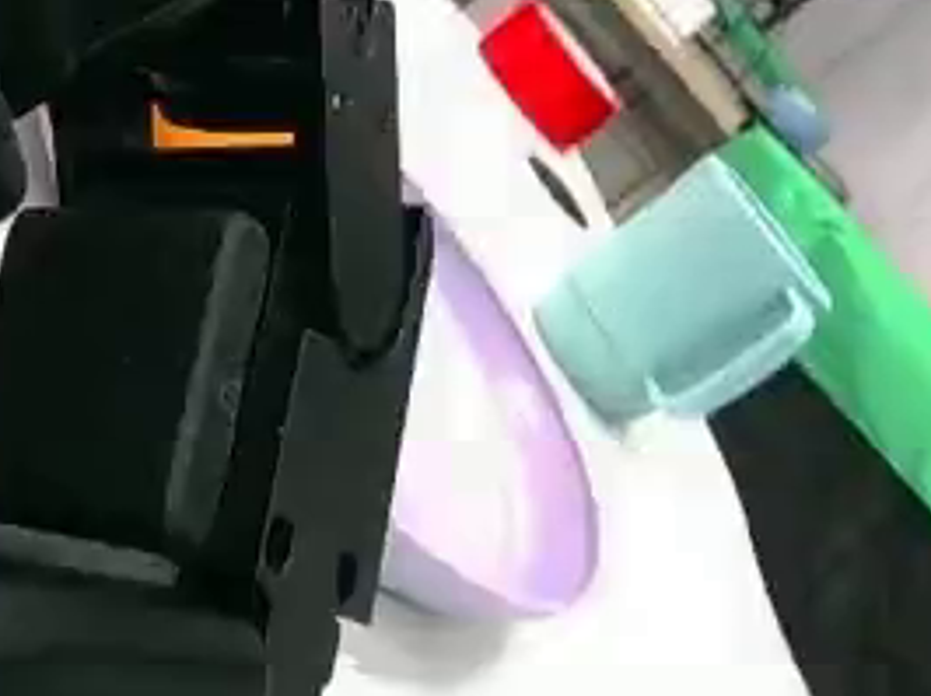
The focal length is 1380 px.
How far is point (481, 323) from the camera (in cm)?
41.9
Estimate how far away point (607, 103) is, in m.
0.890
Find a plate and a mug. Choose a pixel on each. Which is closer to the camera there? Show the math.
Plate: at (512, 484), depth ≈ 37.0 cm
Mug: at (687, 299), depth ≈ 52.6 cm
Comparison: 37.0 < 52.6
Closer to the camera: plate
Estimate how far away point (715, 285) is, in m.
0.520
